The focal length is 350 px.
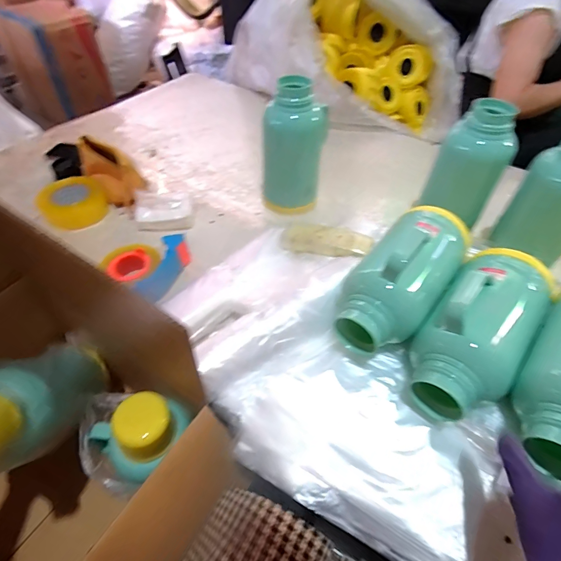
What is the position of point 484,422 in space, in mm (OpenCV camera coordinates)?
(266, 185, 460)

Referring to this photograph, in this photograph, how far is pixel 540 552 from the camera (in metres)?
0.314

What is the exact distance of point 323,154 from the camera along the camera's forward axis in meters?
0.895

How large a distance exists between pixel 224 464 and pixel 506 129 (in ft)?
2.378

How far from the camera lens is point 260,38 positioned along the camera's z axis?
116.6 centimetres

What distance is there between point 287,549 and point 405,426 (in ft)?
0.690

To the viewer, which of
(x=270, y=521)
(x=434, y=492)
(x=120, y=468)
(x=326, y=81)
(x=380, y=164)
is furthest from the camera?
(x=326, y=81)

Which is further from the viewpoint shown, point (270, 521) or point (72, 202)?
point (72, 202)

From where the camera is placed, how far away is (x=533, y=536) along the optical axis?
32.4cm

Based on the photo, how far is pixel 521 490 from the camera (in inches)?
13.70

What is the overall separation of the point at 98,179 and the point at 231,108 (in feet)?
1.916

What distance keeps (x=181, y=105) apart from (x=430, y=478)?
50.49 inches

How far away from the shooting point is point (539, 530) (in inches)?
12.72

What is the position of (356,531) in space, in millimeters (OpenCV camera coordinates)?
(93, 305, 429)

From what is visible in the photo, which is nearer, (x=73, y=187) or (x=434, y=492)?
(x=434, y=492)

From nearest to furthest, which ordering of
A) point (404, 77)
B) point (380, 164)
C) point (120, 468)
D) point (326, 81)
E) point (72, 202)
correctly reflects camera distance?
point (120, 468), point (72, 202), point (380, 164), point (326, 81), point (404, 77)

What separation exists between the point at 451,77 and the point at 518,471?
125.3 cm

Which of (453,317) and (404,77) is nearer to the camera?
(453,317)

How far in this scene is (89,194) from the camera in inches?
32.47

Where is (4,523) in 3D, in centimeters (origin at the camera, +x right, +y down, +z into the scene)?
(-50.7, 44.7, 64.8)

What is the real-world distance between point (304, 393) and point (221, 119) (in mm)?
968

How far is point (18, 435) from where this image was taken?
0.474 m

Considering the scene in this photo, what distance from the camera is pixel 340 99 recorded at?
1.038 metres
